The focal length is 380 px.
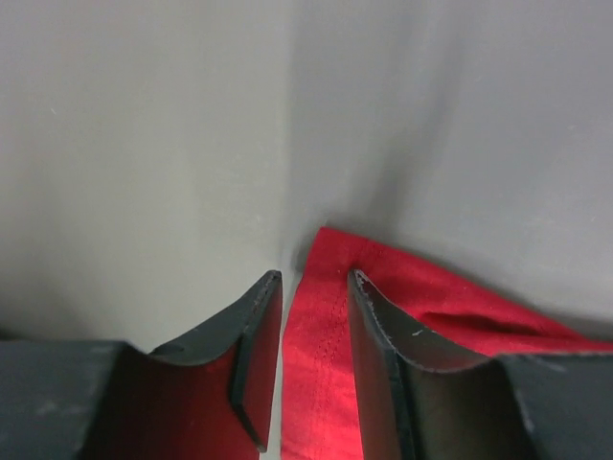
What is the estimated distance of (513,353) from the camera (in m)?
0.134

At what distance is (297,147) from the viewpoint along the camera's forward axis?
0.436ft

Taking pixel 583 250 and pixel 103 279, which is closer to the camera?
pixel 583 250

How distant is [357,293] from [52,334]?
0.219 metres

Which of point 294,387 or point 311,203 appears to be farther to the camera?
point 294,387

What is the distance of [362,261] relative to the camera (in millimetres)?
143

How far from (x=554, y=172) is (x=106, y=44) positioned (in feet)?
0.519

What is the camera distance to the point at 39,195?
180 mm

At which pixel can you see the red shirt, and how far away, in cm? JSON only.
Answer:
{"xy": [326, 326], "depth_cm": 16.2}

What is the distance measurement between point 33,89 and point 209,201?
8.6 centimetres

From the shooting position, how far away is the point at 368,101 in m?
0.119

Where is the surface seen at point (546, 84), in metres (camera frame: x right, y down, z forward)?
(0.066, -0.041, 0.104)

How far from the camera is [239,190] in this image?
0.148 meters

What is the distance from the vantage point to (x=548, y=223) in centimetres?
12.1

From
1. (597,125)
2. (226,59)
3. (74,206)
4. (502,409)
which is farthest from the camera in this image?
(74,206)

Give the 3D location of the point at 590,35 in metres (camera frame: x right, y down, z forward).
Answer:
(0.073, -0.051, 0.097)

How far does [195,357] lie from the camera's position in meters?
0.067

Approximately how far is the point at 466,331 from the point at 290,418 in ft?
0.371
